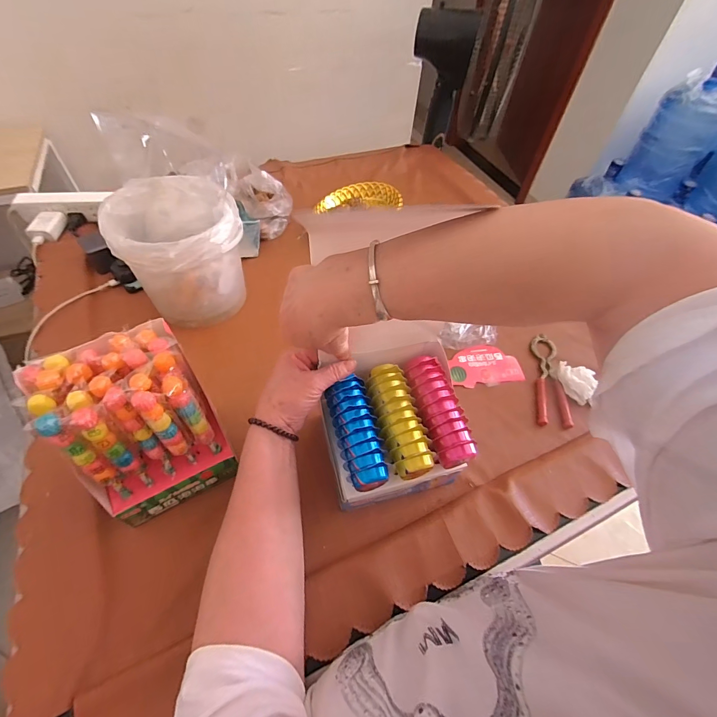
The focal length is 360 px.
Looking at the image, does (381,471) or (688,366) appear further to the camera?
(381,471)

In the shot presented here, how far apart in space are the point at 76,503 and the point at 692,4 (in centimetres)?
215.0

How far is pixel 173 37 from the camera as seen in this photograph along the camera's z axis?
1095 mm

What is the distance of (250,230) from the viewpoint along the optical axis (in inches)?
26.12

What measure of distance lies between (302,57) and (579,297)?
138.4cm

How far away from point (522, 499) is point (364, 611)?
0.221m

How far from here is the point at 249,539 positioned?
31.7 cm

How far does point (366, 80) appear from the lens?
47.62 inches

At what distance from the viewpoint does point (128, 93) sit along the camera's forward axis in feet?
3.697

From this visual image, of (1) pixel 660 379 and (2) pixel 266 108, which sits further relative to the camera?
(2) pixel 266 108

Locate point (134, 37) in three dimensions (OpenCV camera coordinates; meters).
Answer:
(-0.652, -0.932, 1.060)

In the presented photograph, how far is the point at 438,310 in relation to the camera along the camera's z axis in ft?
0.855

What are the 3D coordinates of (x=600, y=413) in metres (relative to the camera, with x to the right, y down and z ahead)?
(0.151, 0.035, 0.228)

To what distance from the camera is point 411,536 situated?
1.349 feet

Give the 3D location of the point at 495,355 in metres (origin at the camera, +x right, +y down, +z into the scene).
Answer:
(0.219, -0.005, 0.581)

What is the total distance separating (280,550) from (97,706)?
20.1 centimetres

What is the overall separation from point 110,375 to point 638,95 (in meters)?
2.036

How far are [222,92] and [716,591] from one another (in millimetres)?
1581

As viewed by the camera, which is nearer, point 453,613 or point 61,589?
point 453,613

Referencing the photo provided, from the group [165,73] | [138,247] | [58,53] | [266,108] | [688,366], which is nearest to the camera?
[688,366]

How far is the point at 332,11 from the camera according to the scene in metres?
1.090

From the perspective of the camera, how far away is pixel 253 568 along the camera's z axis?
0.308 metres

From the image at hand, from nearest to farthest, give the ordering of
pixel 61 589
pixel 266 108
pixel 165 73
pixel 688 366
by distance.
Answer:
pixel 688 366 < pixel 61 589 < pixel 165 73 < pixel 266 108
